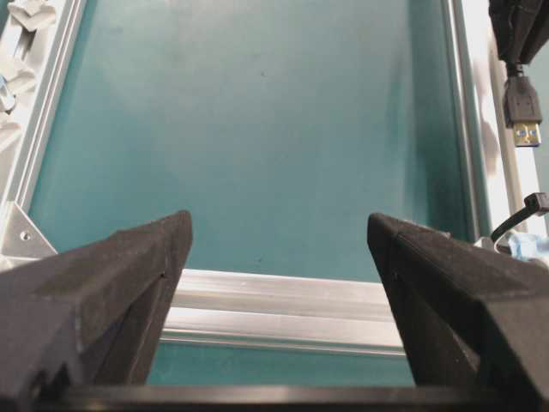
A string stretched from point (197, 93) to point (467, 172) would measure 16.6 cm.
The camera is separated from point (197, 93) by 33.5 cm.
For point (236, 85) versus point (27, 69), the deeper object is point (236, 85).
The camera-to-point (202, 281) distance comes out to 26.3 cm.
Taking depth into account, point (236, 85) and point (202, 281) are 13.5 cm apart.
